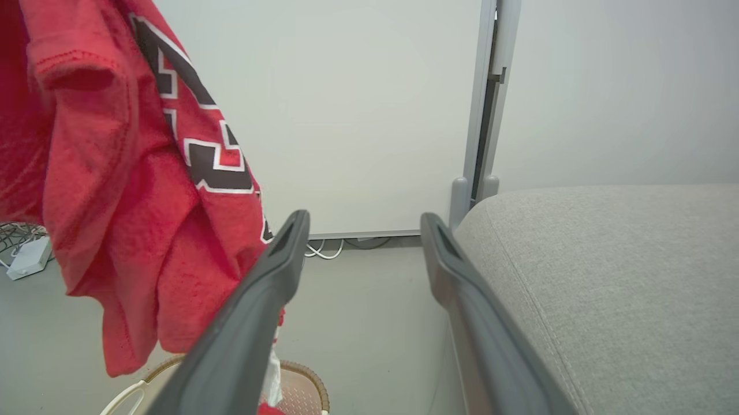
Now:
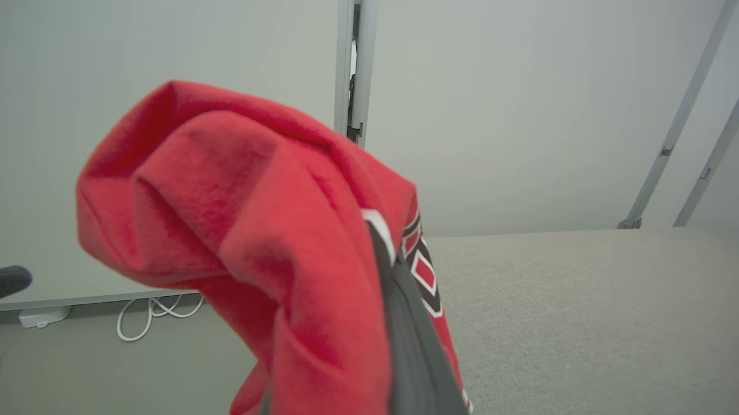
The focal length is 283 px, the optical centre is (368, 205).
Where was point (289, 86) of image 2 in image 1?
[432, 35]
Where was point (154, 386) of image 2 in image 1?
[313, 310]
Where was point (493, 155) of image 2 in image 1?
[664, 97]
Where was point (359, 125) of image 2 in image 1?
[501, 71]
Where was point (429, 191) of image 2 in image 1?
[577, 143]
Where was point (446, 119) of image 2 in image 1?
[606, 55]
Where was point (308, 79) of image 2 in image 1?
[451, 25]
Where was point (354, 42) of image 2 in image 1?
out of view
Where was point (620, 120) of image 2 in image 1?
out of view
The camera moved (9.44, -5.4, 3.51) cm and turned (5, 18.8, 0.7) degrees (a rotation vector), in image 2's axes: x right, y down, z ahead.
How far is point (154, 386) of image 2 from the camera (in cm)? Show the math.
Match in image 1: (313, 310)
Lens distortion: too large to triangulate
Estimated depth: about 55.6 cm
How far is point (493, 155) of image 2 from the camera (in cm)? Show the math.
Match in image 1: (664, 97)
Lens distortion: too large to triangulate
Estimated depth: about 79.1 cm
